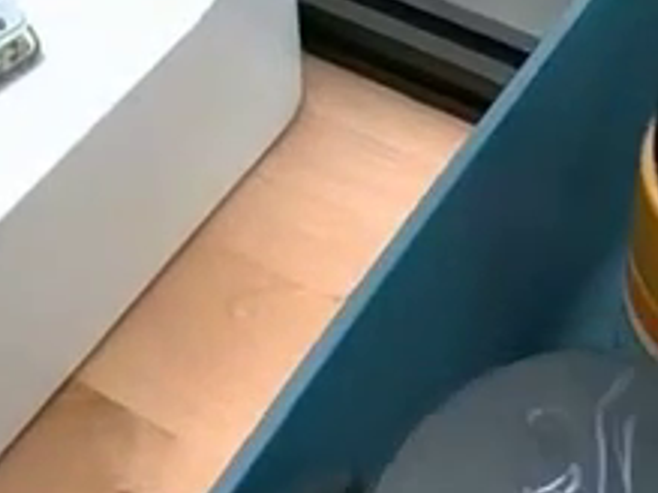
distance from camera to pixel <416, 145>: 26 cm
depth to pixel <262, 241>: 25 cm
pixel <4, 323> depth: 20 cm
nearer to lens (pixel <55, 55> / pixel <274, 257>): Pixel <274, 257>
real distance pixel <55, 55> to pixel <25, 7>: 2 cm
